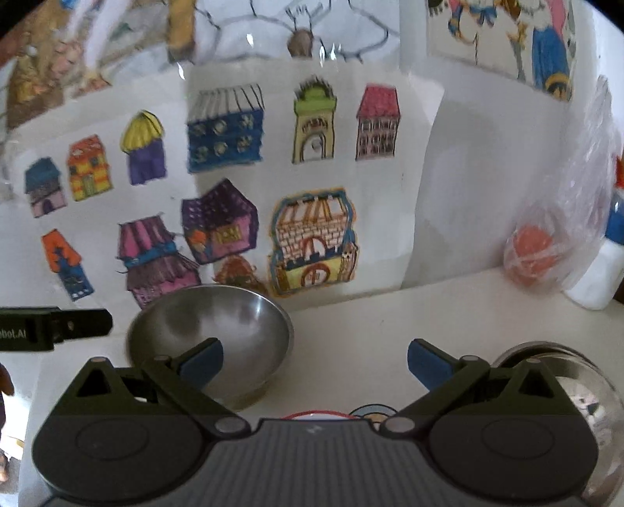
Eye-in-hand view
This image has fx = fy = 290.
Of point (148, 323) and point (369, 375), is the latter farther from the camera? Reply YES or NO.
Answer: YES
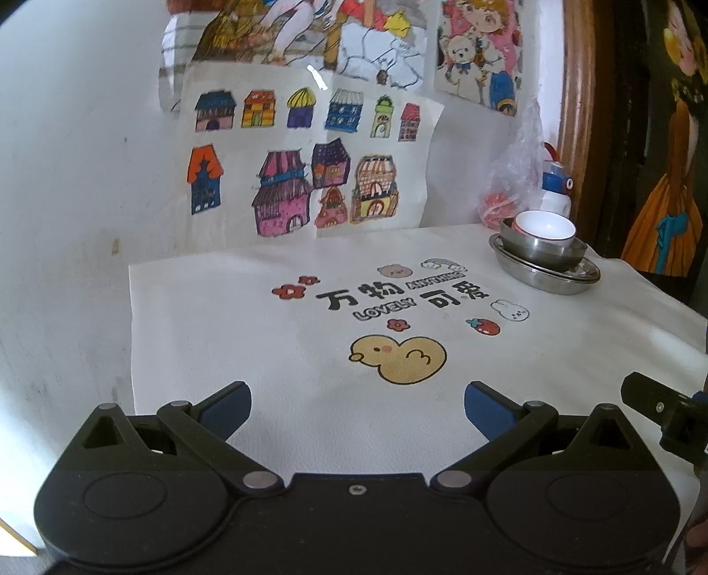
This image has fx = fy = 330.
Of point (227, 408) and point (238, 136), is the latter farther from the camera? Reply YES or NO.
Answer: YES
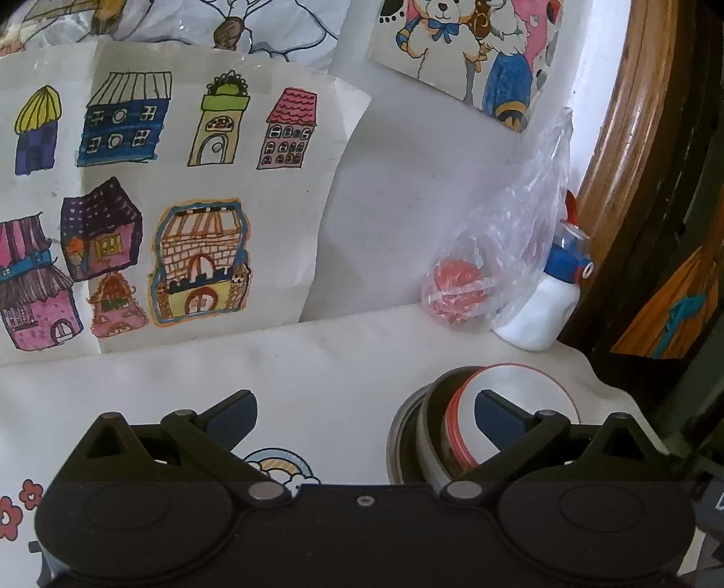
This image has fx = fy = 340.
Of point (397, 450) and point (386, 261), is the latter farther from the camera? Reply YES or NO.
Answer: YES
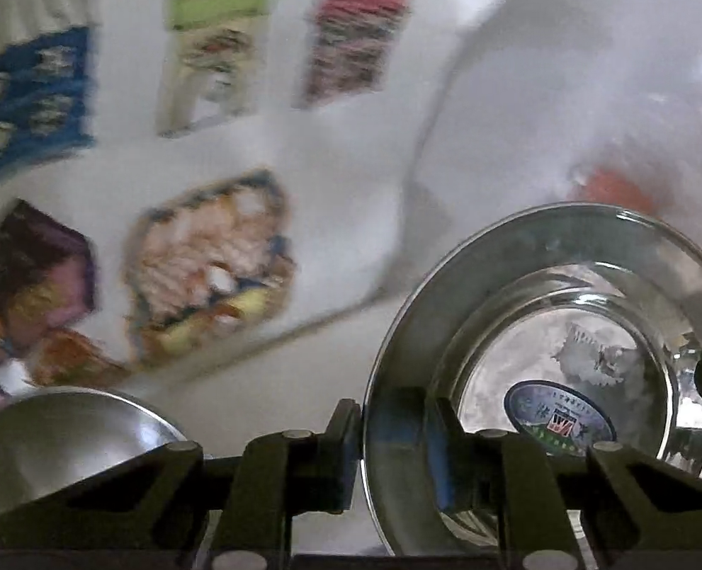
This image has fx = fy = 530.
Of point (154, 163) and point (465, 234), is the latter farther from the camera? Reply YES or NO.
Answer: YES
